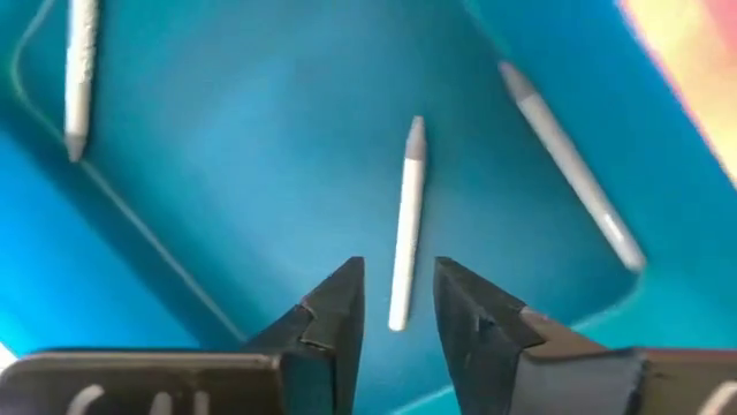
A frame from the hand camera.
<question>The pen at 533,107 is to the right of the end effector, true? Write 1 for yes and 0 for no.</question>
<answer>1</answer>
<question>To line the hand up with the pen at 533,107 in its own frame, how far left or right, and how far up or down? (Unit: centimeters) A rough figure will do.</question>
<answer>Right: 5 cm and up: 4 cm.</answer>
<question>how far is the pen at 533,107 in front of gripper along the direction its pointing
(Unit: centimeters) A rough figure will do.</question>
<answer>Approx. 4 cm.</answer>
